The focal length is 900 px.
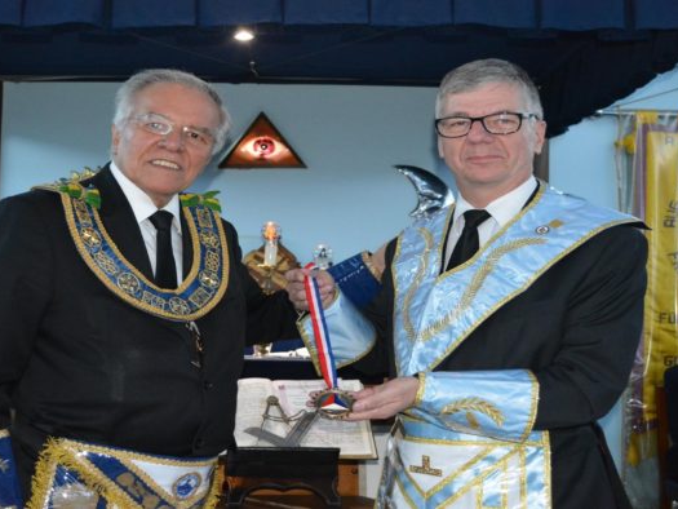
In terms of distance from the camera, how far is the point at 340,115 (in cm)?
548

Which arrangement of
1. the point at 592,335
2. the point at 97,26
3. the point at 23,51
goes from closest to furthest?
the point at 592,335, the point at 97,26, the point at 23,51

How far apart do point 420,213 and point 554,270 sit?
1.29m

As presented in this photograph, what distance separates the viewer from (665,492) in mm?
4846

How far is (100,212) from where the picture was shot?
1.90 meters

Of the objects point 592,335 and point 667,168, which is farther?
point 667,168

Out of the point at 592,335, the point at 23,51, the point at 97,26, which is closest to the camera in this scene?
the point at 592,335

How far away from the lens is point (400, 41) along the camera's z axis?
459 centimetres

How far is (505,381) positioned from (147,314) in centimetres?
72

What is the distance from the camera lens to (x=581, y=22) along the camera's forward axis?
9.99ft

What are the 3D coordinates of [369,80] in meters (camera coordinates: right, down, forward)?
(0.18, -1.03, 5.35)

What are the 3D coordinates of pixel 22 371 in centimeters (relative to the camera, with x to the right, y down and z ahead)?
(-64, 24, 178)

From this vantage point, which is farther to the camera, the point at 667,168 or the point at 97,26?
the point at 667,168

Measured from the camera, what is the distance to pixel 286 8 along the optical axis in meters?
3.04

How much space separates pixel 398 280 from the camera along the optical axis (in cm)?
210

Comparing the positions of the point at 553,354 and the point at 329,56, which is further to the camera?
the point at 329,56

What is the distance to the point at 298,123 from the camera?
546 centimetres

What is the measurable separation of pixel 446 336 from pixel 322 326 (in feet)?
0.88

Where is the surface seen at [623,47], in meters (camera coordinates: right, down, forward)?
(1.15, -0.84, 3.72)

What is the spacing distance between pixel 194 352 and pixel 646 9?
6.57 ft

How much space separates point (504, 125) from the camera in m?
1.94

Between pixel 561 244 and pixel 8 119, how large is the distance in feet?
14.2

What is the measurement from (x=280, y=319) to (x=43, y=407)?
0.75 meters
